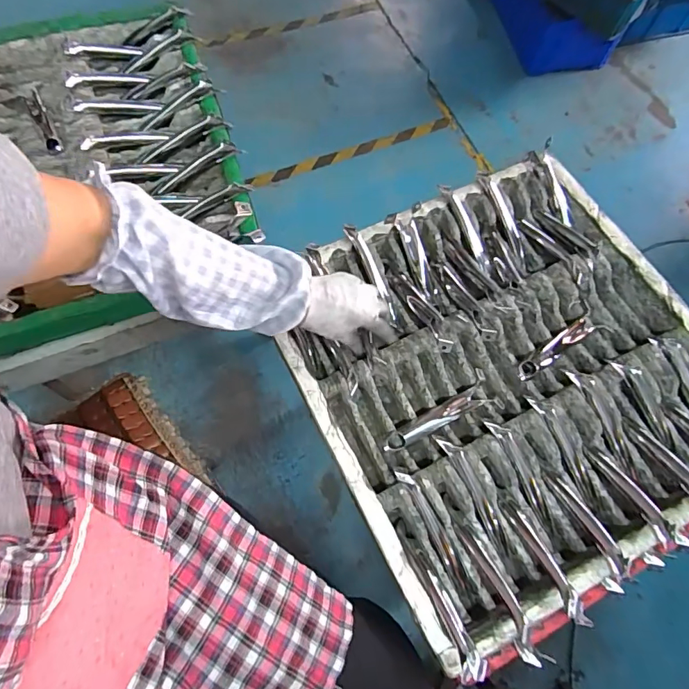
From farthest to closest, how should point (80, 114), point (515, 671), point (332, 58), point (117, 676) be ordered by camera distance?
point (332, 58), point (515, 671), point (80, 114), point (117, 676)

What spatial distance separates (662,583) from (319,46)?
1961mm

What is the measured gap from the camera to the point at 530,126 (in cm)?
156.9

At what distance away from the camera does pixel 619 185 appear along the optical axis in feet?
4.790

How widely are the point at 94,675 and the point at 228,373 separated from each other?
3.017ft

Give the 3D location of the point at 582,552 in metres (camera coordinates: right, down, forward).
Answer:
(0.293, 0.256, 0.563)

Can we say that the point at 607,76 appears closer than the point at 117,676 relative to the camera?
No

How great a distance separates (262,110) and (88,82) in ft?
3.208

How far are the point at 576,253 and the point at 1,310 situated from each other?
31.56 inches

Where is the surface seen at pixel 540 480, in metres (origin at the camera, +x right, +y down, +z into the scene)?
(0.253, 0.175, 0.590)

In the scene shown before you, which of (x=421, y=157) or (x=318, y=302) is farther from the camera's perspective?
(x=421, y=157)

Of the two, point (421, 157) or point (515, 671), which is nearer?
point (515, 671)

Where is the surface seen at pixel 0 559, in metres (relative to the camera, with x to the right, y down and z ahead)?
(-0.167, 0.104, 0.222)

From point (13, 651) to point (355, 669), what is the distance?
378 millimetres

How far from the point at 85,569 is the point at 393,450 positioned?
362 mm

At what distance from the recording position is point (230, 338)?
126.8cm

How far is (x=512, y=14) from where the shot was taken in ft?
5.542

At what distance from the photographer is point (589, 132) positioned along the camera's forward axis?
158.0cm

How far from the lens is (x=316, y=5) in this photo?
6.123ft

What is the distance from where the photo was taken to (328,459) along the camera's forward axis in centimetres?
116.3

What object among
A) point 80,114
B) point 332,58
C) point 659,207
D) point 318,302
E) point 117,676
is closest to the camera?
point 117,676

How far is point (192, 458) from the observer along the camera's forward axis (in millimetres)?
599

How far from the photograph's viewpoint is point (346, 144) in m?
1.614
